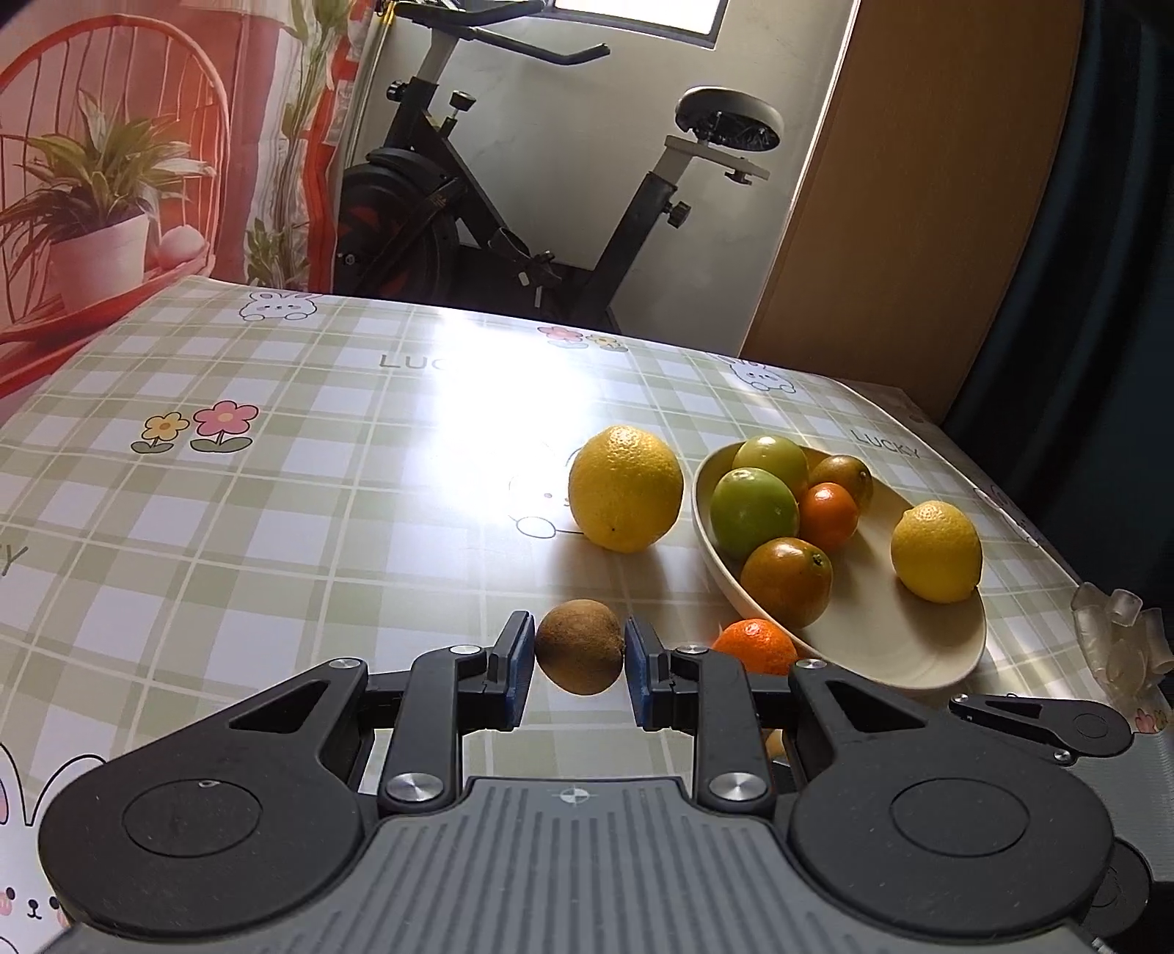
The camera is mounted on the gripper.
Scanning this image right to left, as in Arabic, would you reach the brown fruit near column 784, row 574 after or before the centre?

Before

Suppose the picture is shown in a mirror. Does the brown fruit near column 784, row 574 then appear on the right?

No

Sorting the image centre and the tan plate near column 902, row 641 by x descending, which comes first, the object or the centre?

The object

